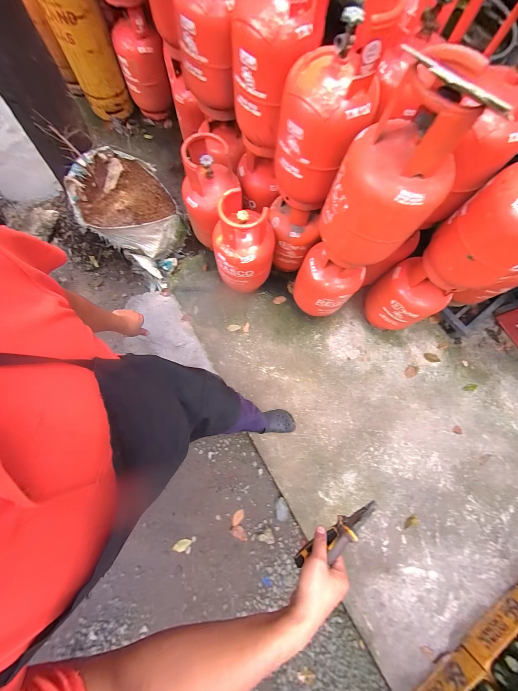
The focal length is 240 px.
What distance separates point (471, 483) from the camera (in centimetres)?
125.0

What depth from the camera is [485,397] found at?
1356 mm

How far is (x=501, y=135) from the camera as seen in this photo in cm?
64.4

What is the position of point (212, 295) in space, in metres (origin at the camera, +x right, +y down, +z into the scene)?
(-0.283, -0.304, 1.454)

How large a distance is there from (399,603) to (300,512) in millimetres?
572

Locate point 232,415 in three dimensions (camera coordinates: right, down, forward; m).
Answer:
(-0.079, 0.209, 0.715)

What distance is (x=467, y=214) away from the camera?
2.484ft

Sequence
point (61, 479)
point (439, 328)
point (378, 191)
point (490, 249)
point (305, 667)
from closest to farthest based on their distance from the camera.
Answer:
point (61, 479), point (378, 191), point (490, 249), point (305, 667), point (439, 328)

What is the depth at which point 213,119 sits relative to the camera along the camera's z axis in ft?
3.829

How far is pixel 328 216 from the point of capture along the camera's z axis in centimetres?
82.2

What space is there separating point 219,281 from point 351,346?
88.5 centimetres

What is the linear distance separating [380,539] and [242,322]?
1314mm

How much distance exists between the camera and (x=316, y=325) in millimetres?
1445

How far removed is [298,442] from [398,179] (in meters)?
1.159

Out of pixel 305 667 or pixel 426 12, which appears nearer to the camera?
pixel 426 12

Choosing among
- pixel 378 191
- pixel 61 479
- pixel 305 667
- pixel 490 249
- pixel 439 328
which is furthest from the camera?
pixel 439 328

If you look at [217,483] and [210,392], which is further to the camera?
[217,483]

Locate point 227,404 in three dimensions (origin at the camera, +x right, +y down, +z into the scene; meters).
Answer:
(-0.092, 0.172, 0.706)

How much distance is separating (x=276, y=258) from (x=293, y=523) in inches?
54.44

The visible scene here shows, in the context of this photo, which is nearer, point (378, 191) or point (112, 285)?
point (378, 191)

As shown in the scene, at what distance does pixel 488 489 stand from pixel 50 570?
180.3 centimetres

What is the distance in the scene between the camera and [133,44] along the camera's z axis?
1.297 m

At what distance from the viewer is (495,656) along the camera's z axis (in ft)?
3.210
